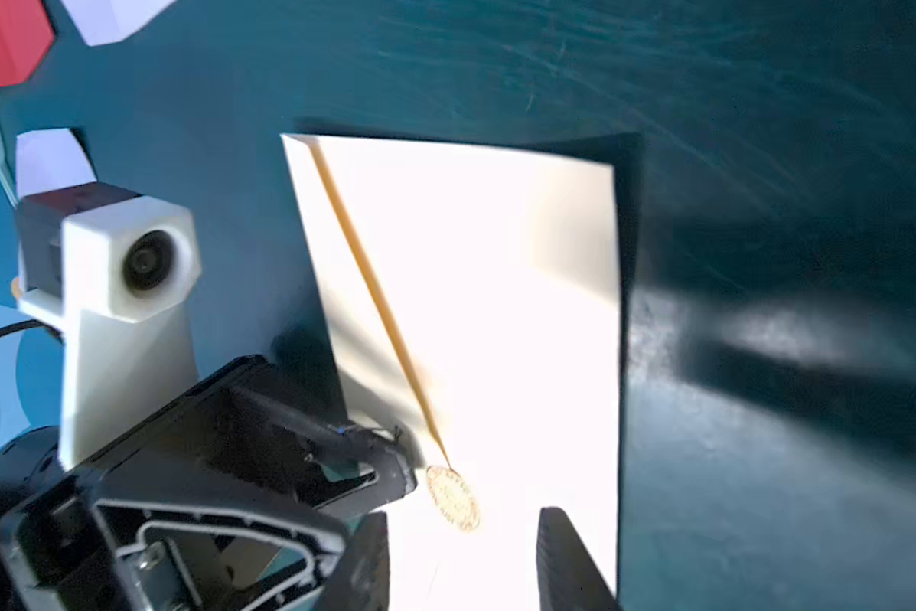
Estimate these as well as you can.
Cam view up-or-down from the gripper's centerline for the envelope near (513, 302): up
the envelope near (513, 302) axial distance ahead of gripper: 5 centimeters
the round gold seal near (452, 497) range from camera: 17 centimeters
lateral correction for the envelope near (513, 302): right
